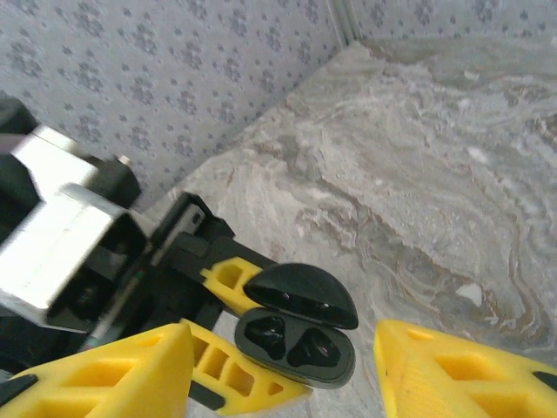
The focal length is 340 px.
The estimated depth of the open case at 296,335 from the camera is 0.134 m.
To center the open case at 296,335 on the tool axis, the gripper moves 0.006 m right and 0.030 m down.
